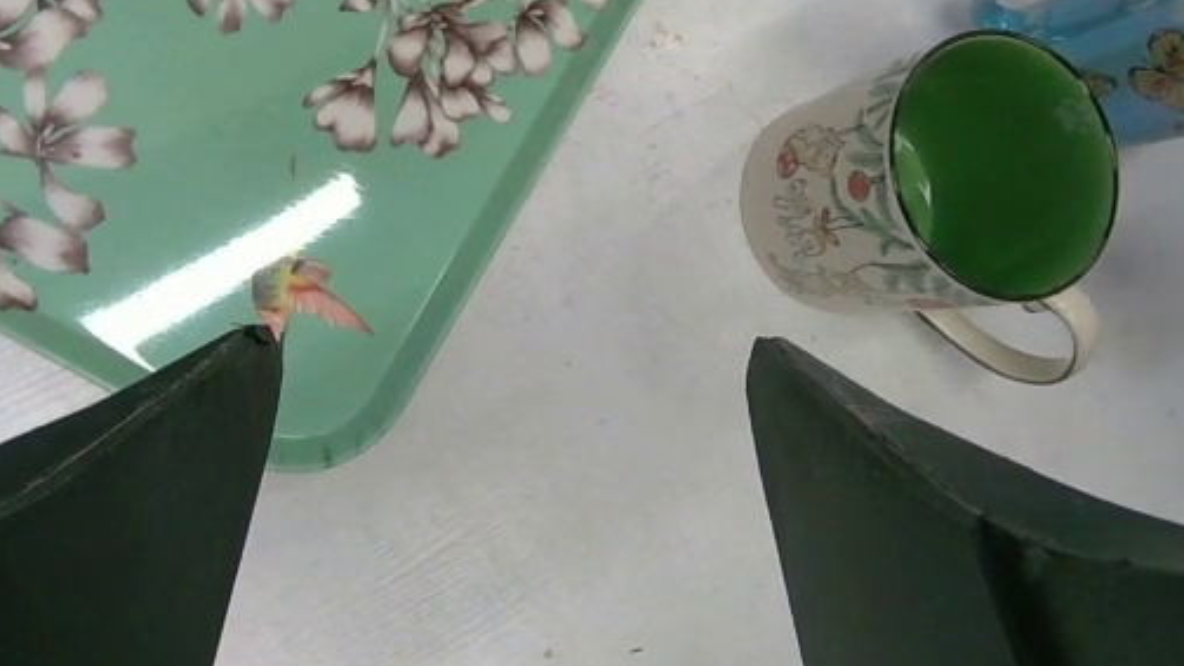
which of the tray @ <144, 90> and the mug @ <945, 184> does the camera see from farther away The mug.
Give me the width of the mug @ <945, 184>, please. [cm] 12.9 cm.
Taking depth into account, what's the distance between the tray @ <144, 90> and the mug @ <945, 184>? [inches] 13.6 in.
